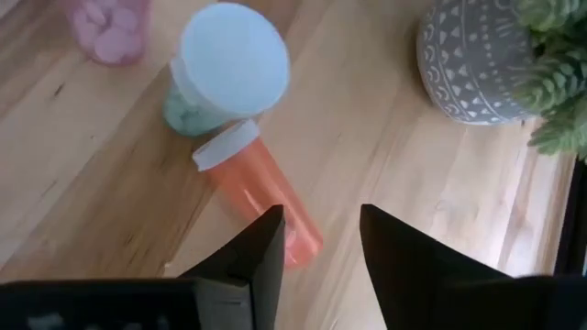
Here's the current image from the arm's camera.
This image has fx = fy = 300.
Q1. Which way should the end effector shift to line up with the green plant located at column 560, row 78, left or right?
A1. To reach the green plant located at column 560, row 78, the hand has to go right.

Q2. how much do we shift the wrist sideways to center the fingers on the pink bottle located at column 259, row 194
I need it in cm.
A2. Measured left/right from the fingertips, the pink bottle located at column 259, row 194 sits 2.8 cm to the left.

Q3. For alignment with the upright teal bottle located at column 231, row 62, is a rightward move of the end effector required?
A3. No

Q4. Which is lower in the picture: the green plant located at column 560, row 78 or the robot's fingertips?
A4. The robot's fingertips are lower in the picture.

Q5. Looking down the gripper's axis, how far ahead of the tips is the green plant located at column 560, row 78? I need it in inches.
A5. In the pointing direction, the distance still to close between the jaws and the green plant located at column 560, row 78 is 0.9 in.

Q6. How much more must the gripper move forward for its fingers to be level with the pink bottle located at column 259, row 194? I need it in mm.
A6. Along where the gripper points, the separation between its tips and the pink bottle located at column 259, row 194 is 20 mm.

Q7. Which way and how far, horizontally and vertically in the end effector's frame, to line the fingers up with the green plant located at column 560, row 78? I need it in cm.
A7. To line the gripper up with the green plant located at column 560, row 78 in its own frame, it should move 9.0 cm to the right and 4.7 cm up.

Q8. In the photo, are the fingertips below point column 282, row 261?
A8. No.

